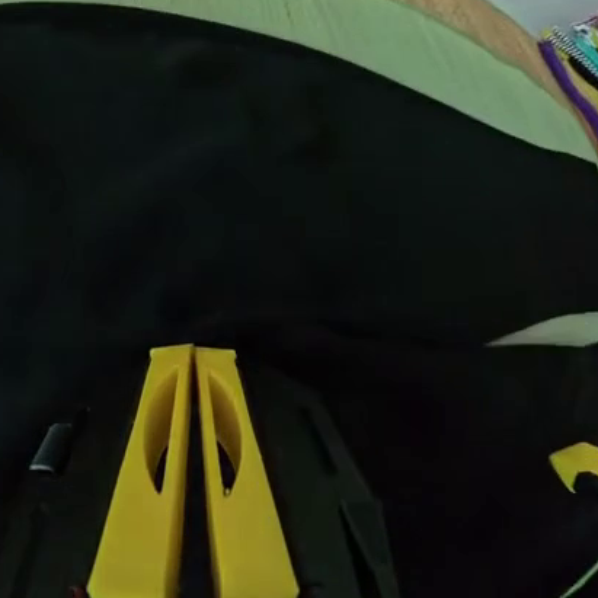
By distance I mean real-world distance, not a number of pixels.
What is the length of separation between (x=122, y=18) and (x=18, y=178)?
0.221 meters

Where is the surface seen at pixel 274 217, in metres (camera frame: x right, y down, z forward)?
(-0.018, -0.063, 0.318)

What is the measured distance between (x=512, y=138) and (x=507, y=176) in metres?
0.135

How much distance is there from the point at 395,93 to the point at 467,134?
127 mm

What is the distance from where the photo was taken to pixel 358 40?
514 mm

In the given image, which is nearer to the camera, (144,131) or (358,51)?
(144,131)

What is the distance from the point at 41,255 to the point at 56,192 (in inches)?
2.03

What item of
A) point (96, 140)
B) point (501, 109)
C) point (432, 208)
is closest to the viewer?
point (96, 140)

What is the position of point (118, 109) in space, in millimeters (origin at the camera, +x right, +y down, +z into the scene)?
(-135, -157, 291)

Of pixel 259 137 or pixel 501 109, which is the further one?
pixel 501 109

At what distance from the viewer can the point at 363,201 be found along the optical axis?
14.67 inches

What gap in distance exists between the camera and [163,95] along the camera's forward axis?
31.6 centimetres

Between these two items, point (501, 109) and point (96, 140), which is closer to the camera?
point (96, 140)

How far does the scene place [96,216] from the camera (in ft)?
0.830

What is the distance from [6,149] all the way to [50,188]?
0.049m

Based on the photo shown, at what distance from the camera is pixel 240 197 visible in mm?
311

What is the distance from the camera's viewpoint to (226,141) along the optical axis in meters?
0.327

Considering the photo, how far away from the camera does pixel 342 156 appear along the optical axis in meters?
0.384

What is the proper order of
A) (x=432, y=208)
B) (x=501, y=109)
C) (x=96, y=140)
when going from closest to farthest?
(x=96, y=140), (x=432, y=208), (x=501, y=109)

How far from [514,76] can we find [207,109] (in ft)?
2.576

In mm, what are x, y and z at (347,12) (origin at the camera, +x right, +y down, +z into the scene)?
(92, -419, 536)

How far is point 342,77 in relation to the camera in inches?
17.32

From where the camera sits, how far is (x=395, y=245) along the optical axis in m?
0.367
